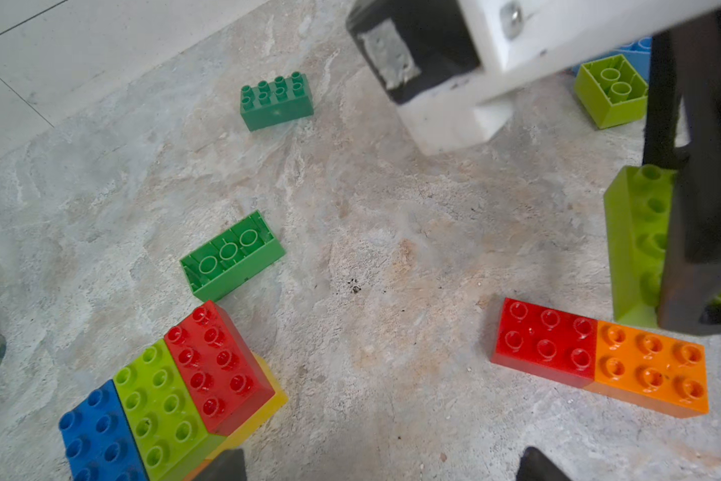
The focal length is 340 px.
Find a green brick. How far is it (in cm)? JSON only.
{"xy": [275, 104], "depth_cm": 29.9}
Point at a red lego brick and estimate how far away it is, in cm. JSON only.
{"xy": [547, 339], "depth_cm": 17.7}
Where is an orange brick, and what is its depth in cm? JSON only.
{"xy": [652, 373], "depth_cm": 16.2}
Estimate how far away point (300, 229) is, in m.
0.256
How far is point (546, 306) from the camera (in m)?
0.203
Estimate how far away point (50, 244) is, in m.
0.291
